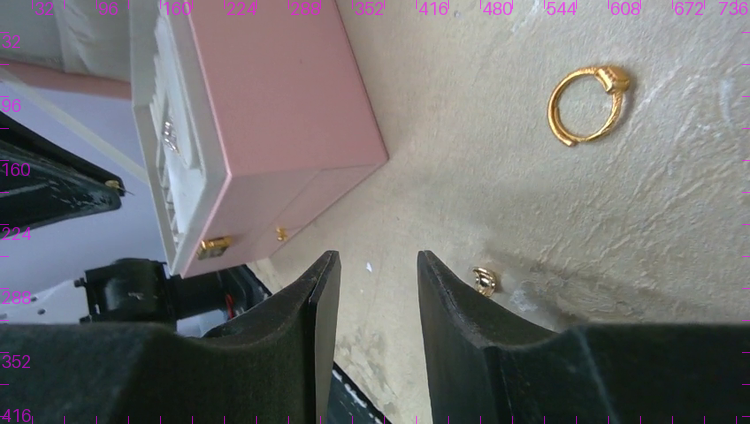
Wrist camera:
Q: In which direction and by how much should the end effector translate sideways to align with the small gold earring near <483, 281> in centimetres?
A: 4.3 cm right
